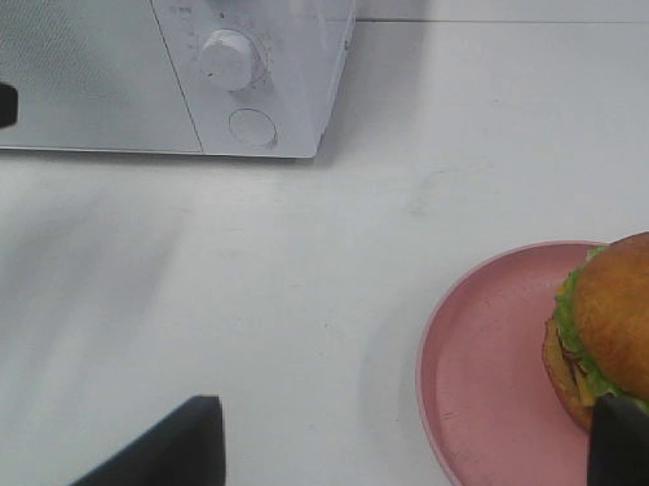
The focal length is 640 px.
Based on this wrist cam shot, is the pink plate located at <485, 428> left of where the TCP is now? Answer yes or no. -> no
How much more must the gripper move forward for its fingers to be level with the pink plate located at <485, 428>? Reply in plain English. -> About 219 millimeters.
